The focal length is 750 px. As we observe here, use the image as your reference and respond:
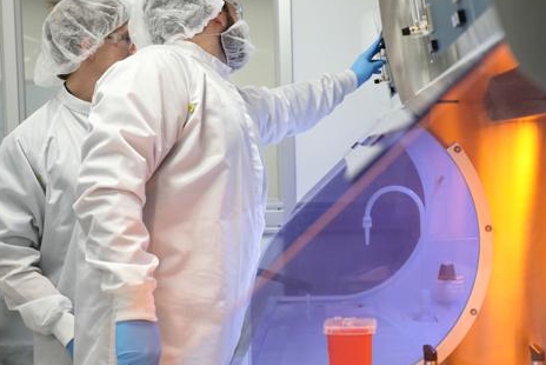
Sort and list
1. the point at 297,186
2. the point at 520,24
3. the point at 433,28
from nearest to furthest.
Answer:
the point at 520,24 < the point at 433,28 < the point at 297,186

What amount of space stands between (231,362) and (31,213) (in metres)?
0.65

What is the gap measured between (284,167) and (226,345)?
1.35m

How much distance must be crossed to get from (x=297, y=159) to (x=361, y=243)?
1.27 m

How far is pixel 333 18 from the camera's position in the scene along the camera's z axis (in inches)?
102

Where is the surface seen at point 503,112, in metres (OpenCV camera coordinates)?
(0.39, -0.12, 1.27)

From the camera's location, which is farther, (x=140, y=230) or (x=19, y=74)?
(x=19, y=74)

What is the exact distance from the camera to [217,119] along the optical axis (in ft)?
4.60

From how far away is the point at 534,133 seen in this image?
126cm

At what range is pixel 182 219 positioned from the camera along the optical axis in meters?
1.35

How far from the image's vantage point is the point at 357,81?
2.03 metres

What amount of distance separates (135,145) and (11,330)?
1.46 meters

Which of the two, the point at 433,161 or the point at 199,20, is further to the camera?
the point at 199,20

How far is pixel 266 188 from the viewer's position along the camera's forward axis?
1570mm

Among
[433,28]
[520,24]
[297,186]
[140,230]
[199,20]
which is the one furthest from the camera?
[297,186]

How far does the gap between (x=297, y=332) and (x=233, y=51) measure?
0.65 m

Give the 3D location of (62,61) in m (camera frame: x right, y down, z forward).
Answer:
(-0.52, -0.30, 1.87)

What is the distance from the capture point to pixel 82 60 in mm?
1850

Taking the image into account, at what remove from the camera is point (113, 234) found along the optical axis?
1.25 m

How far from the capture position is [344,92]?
2022mm

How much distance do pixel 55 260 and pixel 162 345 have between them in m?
0.54

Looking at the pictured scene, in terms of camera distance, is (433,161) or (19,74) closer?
(433,161)

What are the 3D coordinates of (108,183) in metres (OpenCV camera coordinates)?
(-0.28, 0.00, 1.26)
